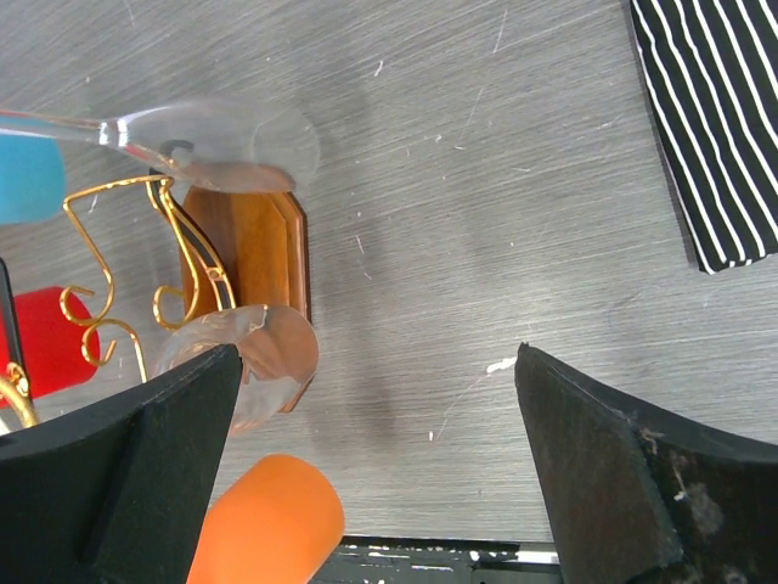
How far ahead along the tool axis is the curled hook located at column 90, row 358 from the TCP (mm)? Digits only.
111
For the striped cloth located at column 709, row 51, what's the left/right correction for the gripper (mm)? Digits only. Use signs: + is right.
+195
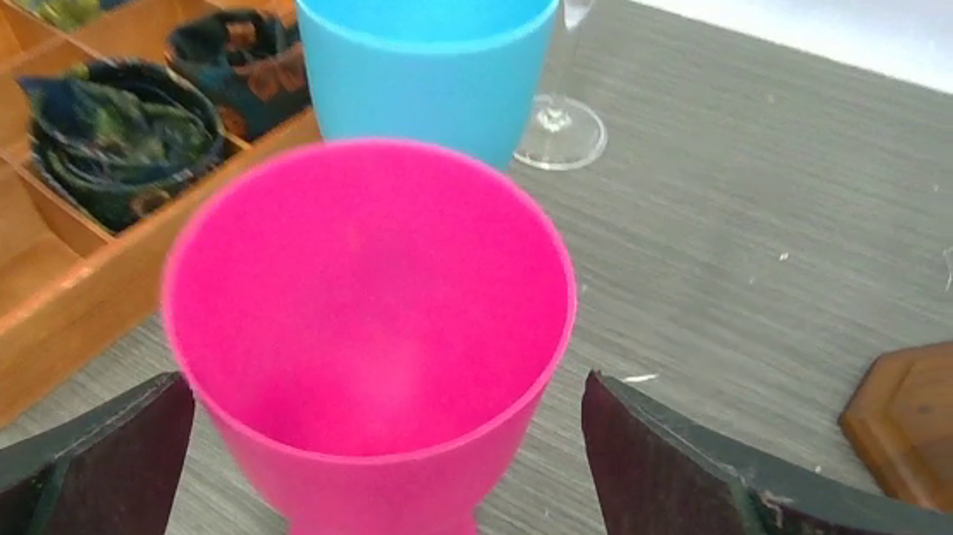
How far ahead along the tool axis is the wooden tray located at column 2, row 288 from the TCP (mm)? Digits only.
147
For the wooden tray located at column 2, row 288, what's the left/right correction for the gripper (mm)? Digits only. Positive means right.
-199
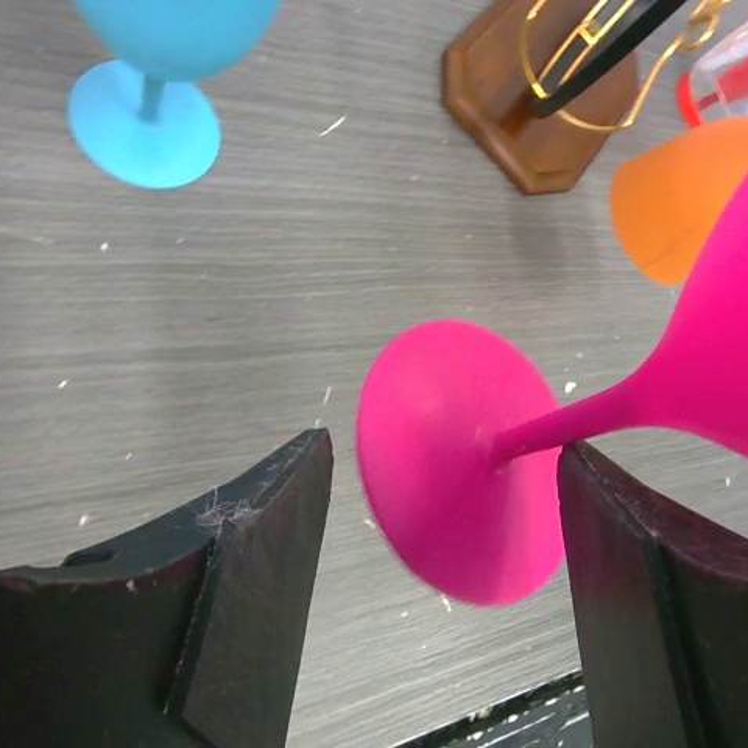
How far ahead along the tool axis is the gold hook from the TCP (mm)? Digits only.
371
For the gold hook, what's the left/right correction for the gripper (mm)? Digits only. Positive means right.
+172
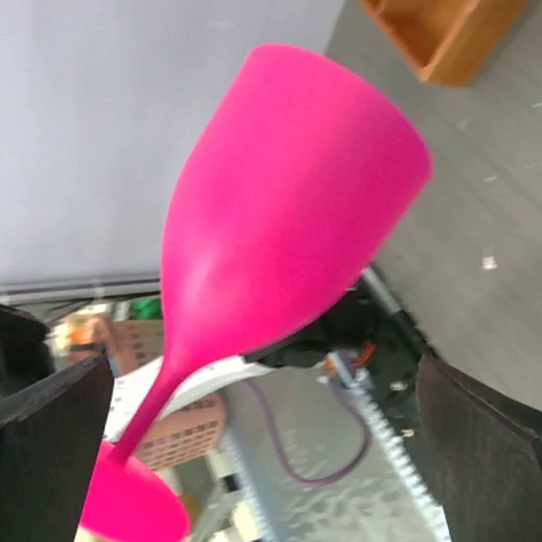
How far ahead along the tool axis is the wooden tray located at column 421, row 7 from the TCP (mm)? Digits only.
417
For the wooden tray, what's the left/right correction for the gripper (mm)? Digits only. Count right as positive.
+137
